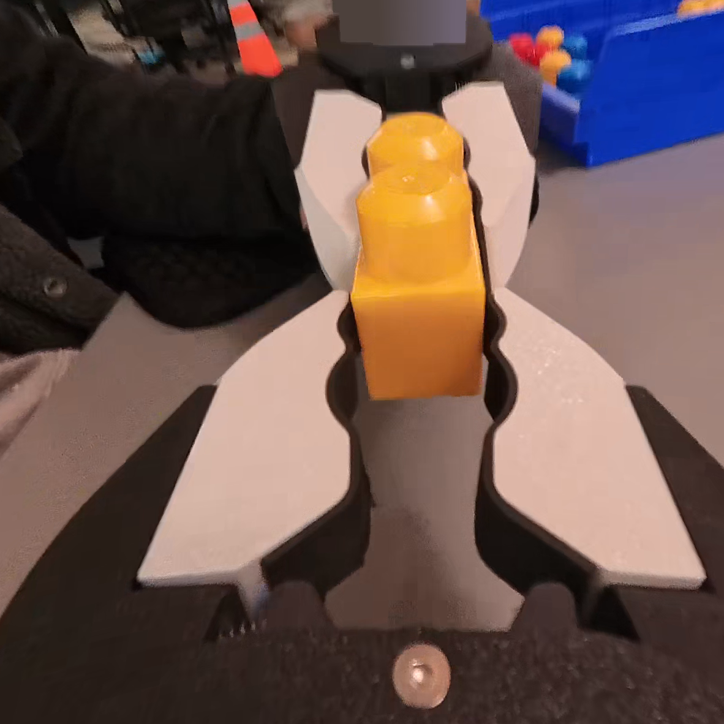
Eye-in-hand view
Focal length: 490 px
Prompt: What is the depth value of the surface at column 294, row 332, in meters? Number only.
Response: 0.111

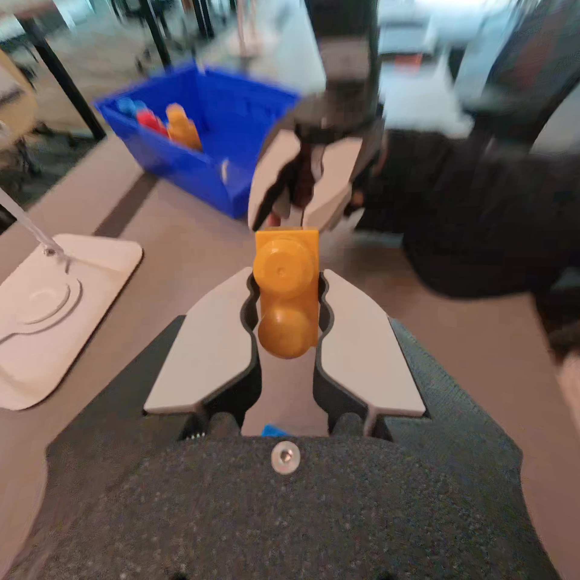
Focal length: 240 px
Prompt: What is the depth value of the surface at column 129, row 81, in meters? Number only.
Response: 2.588

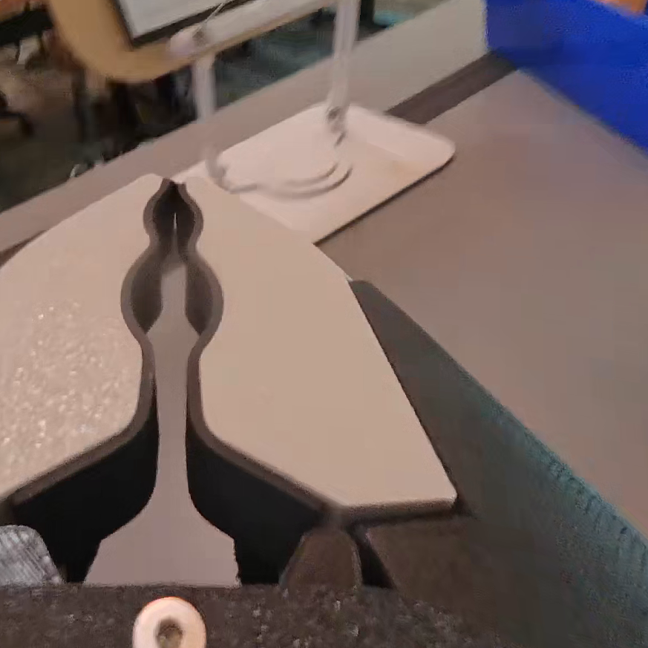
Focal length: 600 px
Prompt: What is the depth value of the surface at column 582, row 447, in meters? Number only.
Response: 0.350

